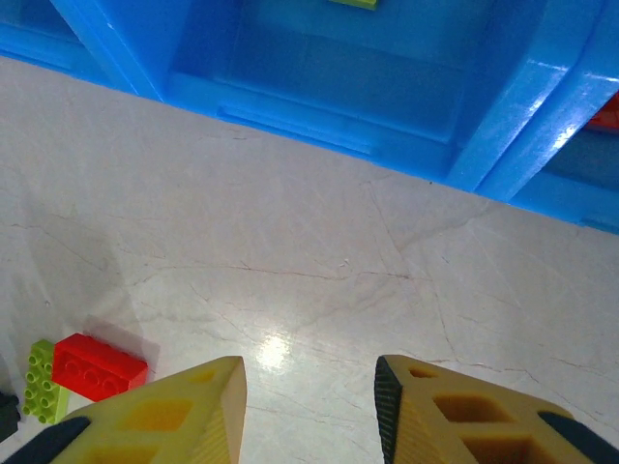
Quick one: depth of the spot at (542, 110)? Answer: ~3.9in
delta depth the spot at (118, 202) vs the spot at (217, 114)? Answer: ~3.4in
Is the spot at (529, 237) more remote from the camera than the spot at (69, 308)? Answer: no
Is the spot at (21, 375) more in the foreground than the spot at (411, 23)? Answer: no
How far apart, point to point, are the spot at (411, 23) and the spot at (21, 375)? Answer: ~15.2in
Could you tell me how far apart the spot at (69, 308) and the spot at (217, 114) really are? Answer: ~8.4in
